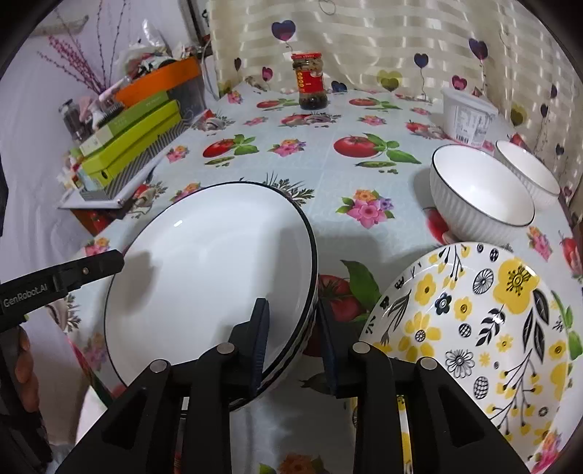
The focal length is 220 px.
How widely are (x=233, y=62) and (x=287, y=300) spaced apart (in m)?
0.672

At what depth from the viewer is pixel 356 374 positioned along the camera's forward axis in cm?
6.6

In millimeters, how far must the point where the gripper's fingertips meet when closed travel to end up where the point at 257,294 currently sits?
32

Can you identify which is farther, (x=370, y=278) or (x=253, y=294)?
(x=370, y=278)

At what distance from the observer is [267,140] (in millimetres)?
358

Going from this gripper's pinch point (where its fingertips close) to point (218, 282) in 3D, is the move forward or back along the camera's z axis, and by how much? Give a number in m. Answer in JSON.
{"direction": "forward", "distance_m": 0.036}

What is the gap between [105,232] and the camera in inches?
11.43

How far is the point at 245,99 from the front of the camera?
0.527 metres

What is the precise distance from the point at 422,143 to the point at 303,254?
1.042 feet

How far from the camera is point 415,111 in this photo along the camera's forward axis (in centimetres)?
39.0

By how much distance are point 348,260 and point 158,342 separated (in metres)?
0.173

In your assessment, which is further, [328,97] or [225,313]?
[328,97]

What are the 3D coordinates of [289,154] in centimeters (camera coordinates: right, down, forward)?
(-0.2, -14.0, 31.5)

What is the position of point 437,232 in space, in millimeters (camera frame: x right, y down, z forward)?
(146, -16, 190)

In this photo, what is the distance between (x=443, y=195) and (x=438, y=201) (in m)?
0.015

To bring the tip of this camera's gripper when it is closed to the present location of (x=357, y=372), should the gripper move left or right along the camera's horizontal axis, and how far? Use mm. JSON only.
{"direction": "right", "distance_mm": 22}

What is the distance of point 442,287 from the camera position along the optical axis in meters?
0.130

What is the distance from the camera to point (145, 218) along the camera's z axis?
292mm

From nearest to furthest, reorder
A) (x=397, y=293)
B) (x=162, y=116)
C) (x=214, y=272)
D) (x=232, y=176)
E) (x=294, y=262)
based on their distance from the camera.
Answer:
(x=397, y=293), (x=294, y=262), (x=214, y=272), (x=232, y=176), (x=162, y=116)

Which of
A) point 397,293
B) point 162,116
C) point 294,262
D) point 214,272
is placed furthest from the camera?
point 162,116

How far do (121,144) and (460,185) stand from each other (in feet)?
2.022

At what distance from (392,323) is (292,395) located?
8.3 cm

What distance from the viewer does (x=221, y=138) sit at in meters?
0.409

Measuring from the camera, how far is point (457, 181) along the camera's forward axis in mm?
188

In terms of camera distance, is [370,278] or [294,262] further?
[370,278]

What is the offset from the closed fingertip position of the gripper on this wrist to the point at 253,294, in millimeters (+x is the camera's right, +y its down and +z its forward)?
(-27, -5, 22)

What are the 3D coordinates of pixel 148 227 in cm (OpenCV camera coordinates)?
(-13.4, -1.9, 18.0)
